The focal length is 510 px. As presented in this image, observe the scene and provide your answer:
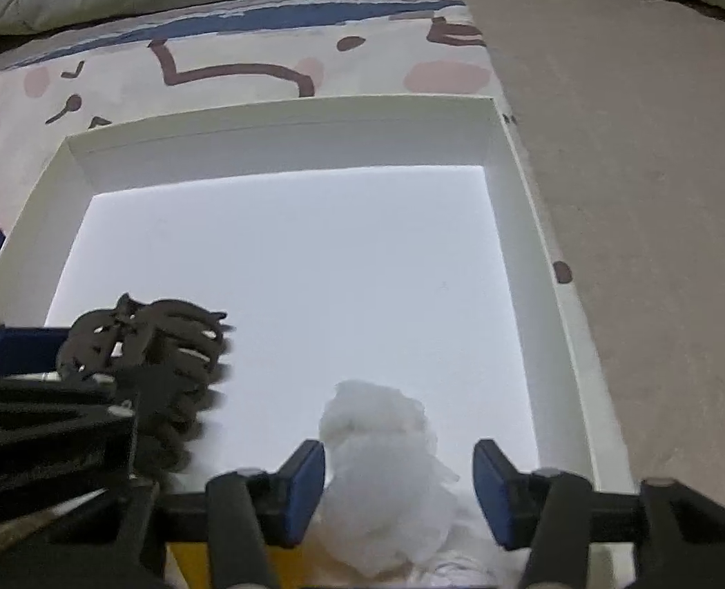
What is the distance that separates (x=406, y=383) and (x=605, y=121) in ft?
0.930

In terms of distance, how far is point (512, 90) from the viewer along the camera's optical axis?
383 mm

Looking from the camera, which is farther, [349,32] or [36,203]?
[349,32]

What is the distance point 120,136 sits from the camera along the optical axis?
285 mm

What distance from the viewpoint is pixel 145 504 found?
0.077m

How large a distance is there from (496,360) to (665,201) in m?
0.192

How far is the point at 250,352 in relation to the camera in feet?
0.782

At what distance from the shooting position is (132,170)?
0.304m

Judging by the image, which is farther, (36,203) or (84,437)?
(36,203)

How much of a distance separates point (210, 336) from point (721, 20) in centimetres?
76.1

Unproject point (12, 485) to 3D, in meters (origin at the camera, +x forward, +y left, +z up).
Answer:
(0.077, 0.069, -0.035)

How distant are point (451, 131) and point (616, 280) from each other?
131 mm

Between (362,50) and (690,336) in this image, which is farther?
(362,50)

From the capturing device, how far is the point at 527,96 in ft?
1.241

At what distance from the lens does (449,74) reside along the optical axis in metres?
0.355

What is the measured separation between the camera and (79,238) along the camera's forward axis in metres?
0.294

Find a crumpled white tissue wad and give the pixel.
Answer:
(386, 467)

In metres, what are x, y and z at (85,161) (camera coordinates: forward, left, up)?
(0.294, 0.184, 0.089)
